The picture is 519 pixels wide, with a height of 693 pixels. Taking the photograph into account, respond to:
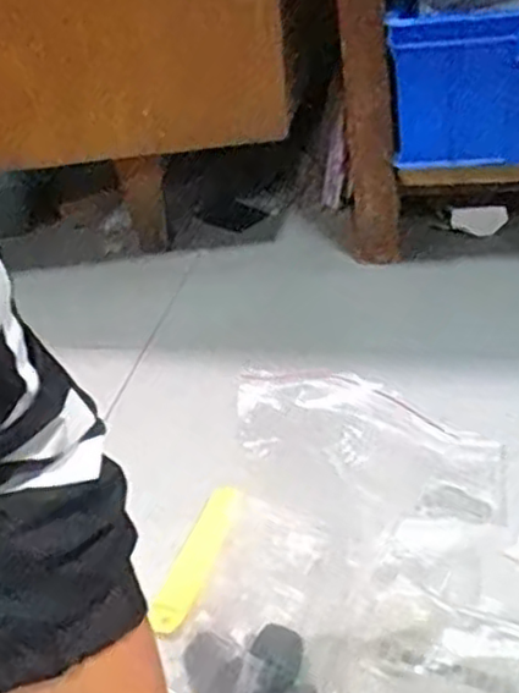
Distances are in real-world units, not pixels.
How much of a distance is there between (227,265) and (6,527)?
0.73m

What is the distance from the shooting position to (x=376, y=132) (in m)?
0.88

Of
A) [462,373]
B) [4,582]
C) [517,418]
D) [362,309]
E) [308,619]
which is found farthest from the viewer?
[362,309]

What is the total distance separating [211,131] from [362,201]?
208mm

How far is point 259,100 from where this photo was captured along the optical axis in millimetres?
812

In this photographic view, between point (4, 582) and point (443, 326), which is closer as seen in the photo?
point (4, 582)

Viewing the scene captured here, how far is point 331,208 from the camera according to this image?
3.287 feet

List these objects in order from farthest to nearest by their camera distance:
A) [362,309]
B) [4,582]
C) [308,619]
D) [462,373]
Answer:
1. [362,309]
2. [462,373]
3. [308,619]
4. [4,582]

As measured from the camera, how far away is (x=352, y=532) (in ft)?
1.96

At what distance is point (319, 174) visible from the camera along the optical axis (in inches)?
38.76

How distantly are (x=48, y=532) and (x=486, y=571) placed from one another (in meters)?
0.39

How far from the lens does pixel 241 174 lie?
3.446ft

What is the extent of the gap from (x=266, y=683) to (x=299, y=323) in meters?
0.45

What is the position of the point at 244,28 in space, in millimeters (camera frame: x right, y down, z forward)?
(-14, -303, 791)

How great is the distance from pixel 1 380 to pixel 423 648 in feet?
1.22

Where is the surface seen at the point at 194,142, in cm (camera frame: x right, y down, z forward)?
(-6.7, -21.2, 86.3)

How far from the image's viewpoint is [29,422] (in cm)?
24.4

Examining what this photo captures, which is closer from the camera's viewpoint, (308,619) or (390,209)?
(308,619)

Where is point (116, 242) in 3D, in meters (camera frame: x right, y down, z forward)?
(-0.181, -0.132, 1.047)

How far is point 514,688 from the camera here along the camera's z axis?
1.619 feet

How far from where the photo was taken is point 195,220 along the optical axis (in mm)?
1031

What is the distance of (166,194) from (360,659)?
26.24 inches

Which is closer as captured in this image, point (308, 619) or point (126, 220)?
point (308, 619)
